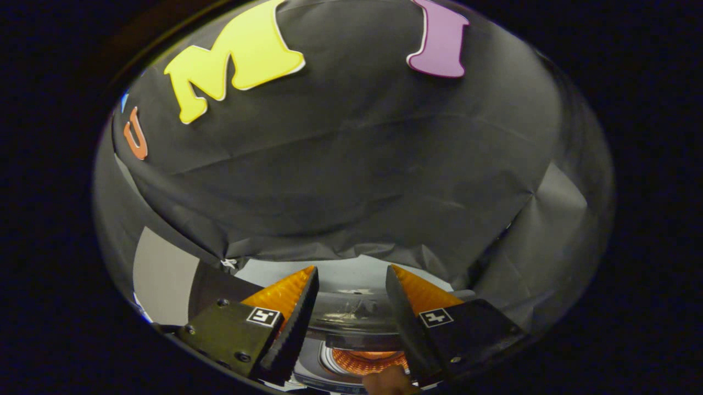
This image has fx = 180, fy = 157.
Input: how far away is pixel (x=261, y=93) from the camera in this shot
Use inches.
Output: 9.3 in.
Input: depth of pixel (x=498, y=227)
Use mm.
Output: 467 mm.
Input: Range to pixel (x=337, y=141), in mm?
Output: 388 mm.
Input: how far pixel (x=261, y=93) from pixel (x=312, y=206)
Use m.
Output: 0.478 m.
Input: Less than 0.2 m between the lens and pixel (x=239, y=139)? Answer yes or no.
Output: No.
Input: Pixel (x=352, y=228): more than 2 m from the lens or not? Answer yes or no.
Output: No.
